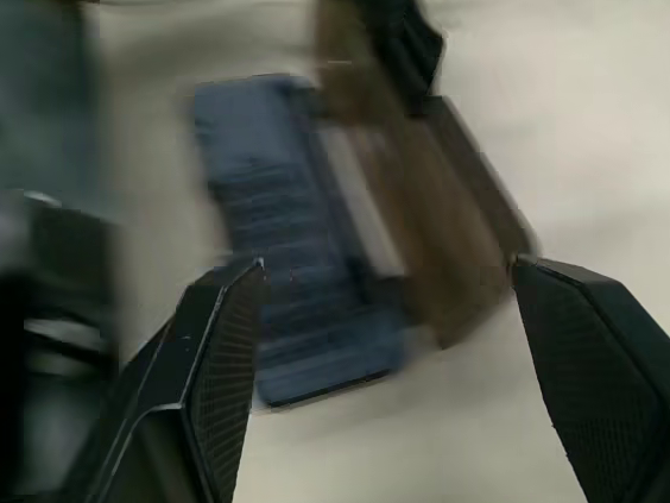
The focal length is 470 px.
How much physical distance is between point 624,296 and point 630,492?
0.028m

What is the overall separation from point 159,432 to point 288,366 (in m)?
0.159

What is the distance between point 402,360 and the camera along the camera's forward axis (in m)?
0.220

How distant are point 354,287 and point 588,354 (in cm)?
16.6

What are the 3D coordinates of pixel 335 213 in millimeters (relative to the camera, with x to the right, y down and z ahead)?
(0, -21, 259)

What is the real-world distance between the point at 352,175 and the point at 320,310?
0.096 meters

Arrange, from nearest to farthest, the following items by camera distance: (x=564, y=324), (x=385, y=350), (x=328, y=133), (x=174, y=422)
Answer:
(x=174, y=422)
(x=564, y=324)
(x=385, y=350)
(x=328, y=133)

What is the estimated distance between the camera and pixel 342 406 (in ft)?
0.697

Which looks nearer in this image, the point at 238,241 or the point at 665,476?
the point at 665,476

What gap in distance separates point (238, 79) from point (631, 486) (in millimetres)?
324

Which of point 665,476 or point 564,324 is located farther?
point 564,324

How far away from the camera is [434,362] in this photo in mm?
223

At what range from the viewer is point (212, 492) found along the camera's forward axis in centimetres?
6.6

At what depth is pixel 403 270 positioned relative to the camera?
0.820ft

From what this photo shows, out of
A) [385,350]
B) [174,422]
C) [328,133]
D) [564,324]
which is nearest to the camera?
[174,422]

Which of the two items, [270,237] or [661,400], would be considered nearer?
[661,400]

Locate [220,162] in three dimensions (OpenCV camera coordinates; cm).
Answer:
(-6.7, -5.2, 27.3)

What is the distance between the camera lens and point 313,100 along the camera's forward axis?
31.7 centimetres

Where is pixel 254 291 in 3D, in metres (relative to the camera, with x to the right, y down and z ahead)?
(-0.016, 0.008, 0.091)

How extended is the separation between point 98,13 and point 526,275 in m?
0.420

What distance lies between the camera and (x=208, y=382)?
6.4cm

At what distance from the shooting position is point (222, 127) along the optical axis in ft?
0.945

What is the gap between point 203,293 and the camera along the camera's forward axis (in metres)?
0.076
